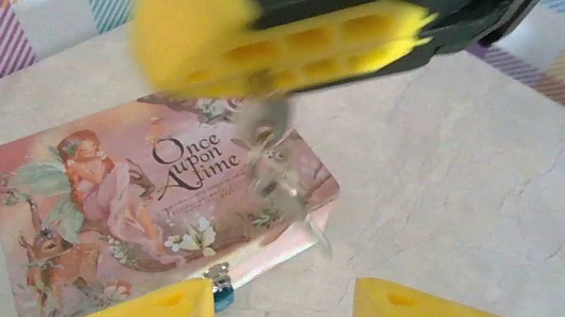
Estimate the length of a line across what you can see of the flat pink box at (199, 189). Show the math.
Physical size: about 24.8 cm
Endpoints: (0, 238), (320, 160)
Apparent size = sqrt((320 - 0)^2 + (238 - 160)^2) = 329 px
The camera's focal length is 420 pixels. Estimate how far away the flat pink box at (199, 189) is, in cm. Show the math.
Distance from the camera = focal length * physical size / apparent size = 420 * 24.8 / 329 = 31.7 cm
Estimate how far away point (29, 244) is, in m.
0.293
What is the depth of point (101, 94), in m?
0.504
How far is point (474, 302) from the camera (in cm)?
38.4
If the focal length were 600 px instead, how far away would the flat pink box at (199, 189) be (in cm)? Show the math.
Distance from the camera = focal length * physical size / apparent size = 600 * 24.8 / 329 = 45.2 cm
